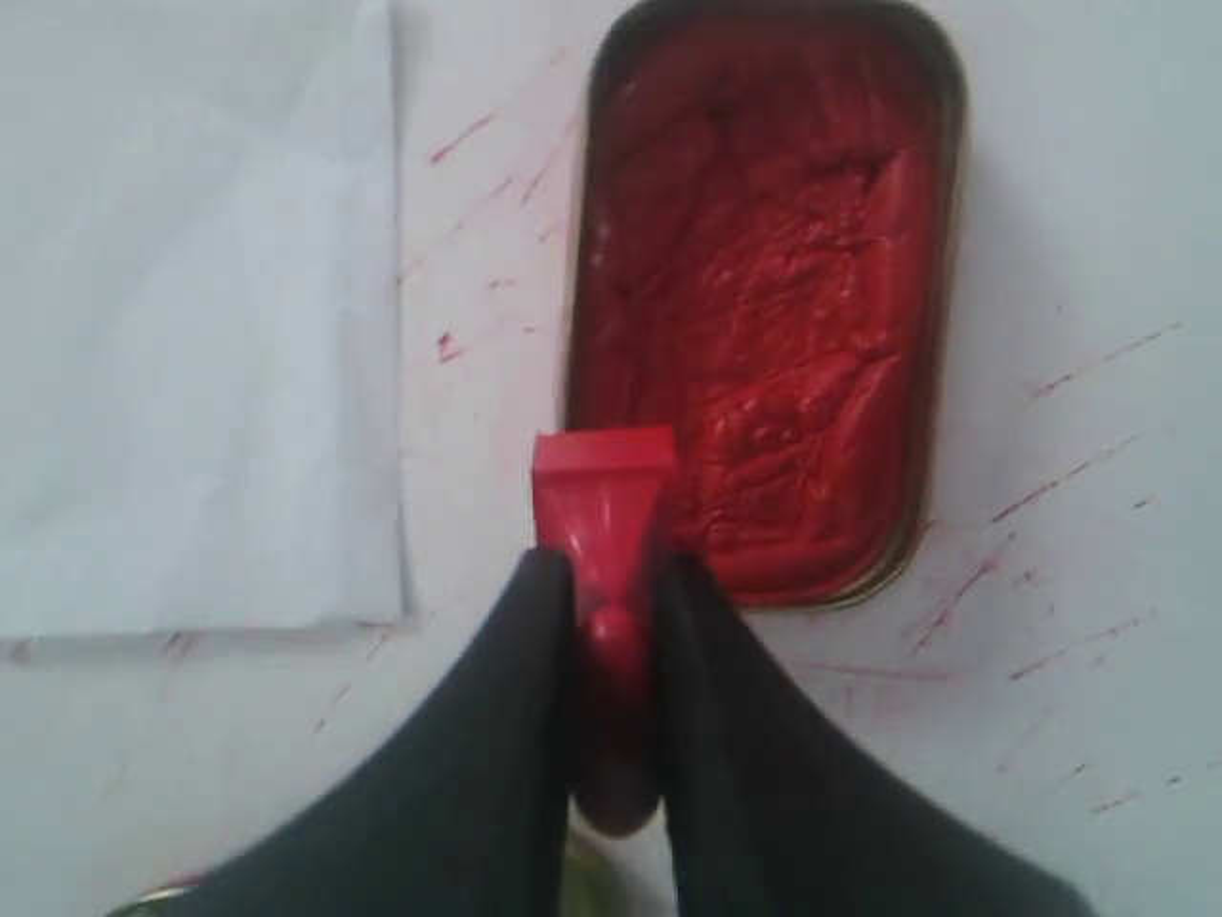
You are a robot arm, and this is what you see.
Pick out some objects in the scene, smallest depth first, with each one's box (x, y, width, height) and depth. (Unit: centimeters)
metal tray: [559, 0, 409, 608], 20.5 cm
red paste: [569, 13, 372, 591], 21.3 cm
white paper napkin: [0, 0, 403, 636], 21.7 cm

